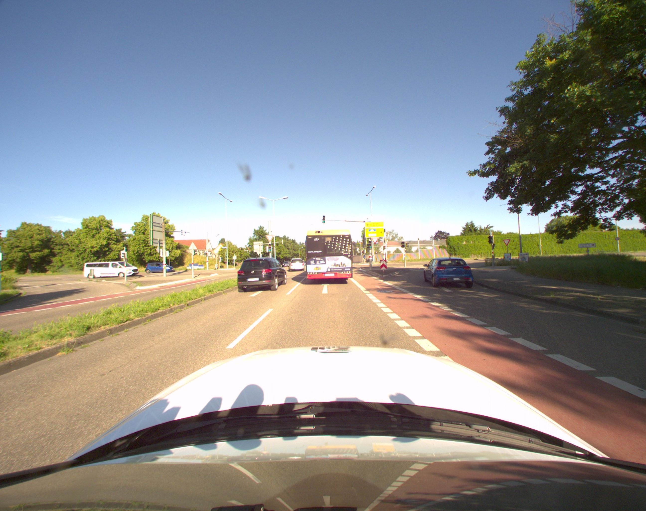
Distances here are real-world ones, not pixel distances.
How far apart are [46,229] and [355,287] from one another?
3201 inches

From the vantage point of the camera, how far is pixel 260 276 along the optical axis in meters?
11.0

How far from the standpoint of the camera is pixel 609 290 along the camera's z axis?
8369mm

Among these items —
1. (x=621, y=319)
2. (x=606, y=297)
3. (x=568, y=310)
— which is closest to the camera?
(x=621, y=319)

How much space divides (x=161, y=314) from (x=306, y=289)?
5813 mm

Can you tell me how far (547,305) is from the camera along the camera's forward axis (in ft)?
23.9

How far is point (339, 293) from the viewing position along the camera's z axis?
1010 centimetres

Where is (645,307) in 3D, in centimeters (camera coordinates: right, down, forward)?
(778, 129, 592)

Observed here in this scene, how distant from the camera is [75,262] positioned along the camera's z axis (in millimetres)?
49980

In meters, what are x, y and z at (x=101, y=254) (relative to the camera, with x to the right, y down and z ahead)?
(-47.33, 0.09, 50.53)

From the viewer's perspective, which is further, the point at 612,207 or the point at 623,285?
the point at 612,207

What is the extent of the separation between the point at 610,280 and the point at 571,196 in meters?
5.31

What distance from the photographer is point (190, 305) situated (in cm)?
852

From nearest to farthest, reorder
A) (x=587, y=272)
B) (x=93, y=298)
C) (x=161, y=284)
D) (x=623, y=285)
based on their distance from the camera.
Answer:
(x=623, y=285) < (x=587, y=272) < (x=93, y=298) < (x=161, y=284)

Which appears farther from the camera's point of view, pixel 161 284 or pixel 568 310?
pixel 161 284

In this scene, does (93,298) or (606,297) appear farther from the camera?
(93,298)

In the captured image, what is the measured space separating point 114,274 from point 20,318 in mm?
25694

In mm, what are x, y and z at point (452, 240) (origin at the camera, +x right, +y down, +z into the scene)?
(31165, -3414, 60363)

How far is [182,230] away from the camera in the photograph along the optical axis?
3284 cm

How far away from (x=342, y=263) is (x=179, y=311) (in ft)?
25.0

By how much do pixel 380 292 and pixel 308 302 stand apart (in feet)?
11.1

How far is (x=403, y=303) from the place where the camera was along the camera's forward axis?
7746 millimetres

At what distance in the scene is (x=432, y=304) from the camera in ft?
24.9
